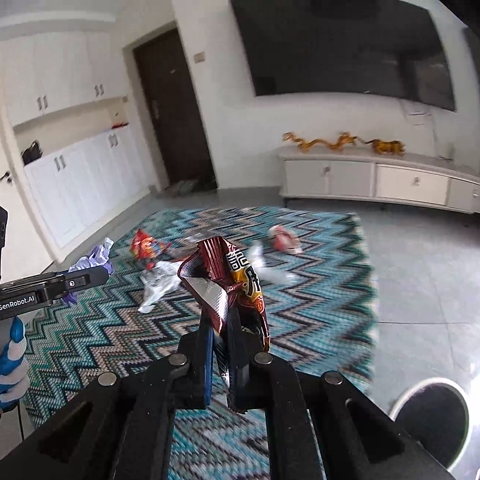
Of the dark door at pixel (173, 111) and the dark red snack bag at pixel (226, 281), which sits deeper in the scene?
=> the dark door
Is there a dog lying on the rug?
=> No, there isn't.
Would you mind estimating how wide the pink-white wrapper at pixel (283, 238) is?
=> about 1.7 inches
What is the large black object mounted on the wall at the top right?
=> A television
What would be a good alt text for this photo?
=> A gripper holds a crumpled snack wrapper above a zigzag-patterned rug littered with other wrappers in a living room.
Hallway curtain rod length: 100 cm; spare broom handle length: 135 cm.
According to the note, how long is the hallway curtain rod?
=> 100 cm
